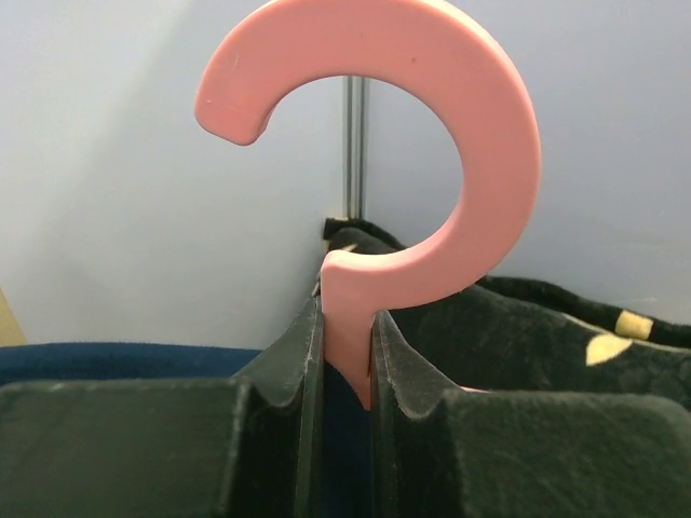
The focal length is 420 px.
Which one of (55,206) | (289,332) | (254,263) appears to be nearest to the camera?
(289,332)

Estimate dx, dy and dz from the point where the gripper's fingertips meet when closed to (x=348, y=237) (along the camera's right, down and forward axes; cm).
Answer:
(-0.5, -5.9, 54.0)

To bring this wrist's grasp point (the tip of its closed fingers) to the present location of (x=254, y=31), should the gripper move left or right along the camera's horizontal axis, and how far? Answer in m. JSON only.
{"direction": "left", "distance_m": 0.018}

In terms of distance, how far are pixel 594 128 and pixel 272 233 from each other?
455 mm

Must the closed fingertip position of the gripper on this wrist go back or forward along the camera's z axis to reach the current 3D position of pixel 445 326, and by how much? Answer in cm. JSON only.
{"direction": "forward", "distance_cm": 36.2}

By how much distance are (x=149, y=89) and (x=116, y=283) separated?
22.2 cm

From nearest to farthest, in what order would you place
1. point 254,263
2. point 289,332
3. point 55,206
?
point 289,332, point 55,206, point 254,263

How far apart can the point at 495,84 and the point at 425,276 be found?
0.05m

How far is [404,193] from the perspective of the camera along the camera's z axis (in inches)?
27.66

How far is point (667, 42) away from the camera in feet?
1.41

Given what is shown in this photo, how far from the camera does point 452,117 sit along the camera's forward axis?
83 millimetres

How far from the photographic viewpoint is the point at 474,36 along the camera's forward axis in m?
0.07

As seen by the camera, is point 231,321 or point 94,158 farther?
point 231,321

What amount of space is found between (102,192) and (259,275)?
0.27 metres

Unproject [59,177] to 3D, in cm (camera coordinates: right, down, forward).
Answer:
(-28.9, -8.5, 41.3)

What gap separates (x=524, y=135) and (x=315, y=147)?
612 millimetres

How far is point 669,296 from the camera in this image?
50.8 cm

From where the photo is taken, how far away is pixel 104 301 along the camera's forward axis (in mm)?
484

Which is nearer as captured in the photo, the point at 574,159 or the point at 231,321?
the point at 574,159

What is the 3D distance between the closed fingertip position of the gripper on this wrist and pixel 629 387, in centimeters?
39.1

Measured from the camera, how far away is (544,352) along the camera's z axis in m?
0.46

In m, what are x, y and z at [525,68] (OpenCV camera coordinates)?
(0.216, -0.243, 0.522)

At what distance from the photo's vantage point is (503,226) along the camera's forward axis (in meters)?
0.09

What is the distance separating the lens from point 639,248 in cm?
51.2

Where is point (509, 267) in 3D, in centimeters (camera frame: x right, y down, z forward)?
(23.5, 0.6, 62.9)

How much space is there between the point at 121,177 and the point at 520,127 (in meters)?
0.48

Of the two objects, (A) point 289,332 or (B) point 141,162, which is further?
(B) point 141,162
